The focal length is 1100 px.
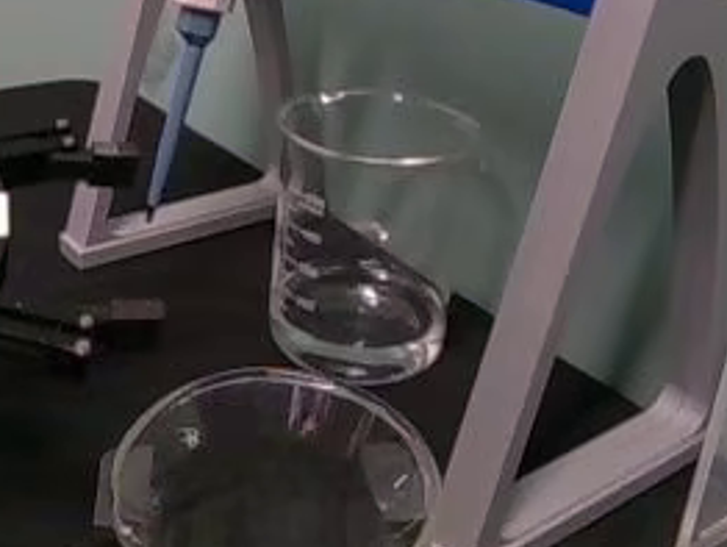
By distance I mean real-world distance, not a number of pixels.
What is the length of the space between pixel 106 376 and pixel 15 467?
0.074 metres

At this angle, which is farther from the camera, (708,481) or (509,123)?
(509,123)

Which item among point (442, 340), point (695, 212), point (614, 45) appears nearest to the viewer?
point (614, 45)

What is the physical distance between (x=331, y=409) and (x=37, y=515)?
0.281 m

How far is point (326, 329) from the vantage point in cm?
51.4

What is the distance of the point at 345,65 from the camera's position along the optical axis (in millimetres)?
642

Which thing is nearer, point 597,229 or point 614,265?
point 597,229

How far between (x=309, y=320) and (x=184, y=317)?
0.078 meters

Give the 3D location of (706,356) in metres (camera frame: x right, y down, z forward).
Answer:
(0.139, 0.033, 0.482)

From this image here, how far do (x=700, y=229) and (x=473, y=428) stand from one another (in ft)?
0.397

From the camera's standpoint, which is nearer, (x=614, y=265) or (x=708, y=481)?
(x=708, y=481)

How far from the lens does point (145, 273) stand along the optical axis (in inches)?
23.35

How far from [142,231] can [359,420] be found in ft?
1.496

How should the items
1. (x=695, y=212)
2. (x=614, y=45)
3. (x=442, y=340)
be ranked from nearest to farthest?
1. (x=614, y=45)
2. (x=695, y=212)
3. (x=442, y=340)

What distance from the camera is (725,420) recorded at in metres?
0.420

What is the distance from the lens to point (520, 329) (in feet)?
1.283

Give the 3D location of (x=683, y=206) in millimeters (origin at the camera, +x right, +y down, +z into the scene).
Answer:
(122, -27, 443)

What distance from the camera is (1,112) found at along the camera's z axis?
0.774m

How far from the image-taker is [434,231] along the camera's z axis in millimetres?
493

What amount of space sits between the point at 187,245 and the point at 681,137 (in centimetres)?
30.1

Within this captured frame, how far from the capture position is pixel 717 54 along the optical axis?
382 millimetres

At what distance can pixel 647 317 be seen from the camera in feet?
1.726

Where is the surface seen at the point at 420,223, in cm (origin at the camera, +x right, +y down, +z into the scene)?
(2.4, -2.3, 48.7)
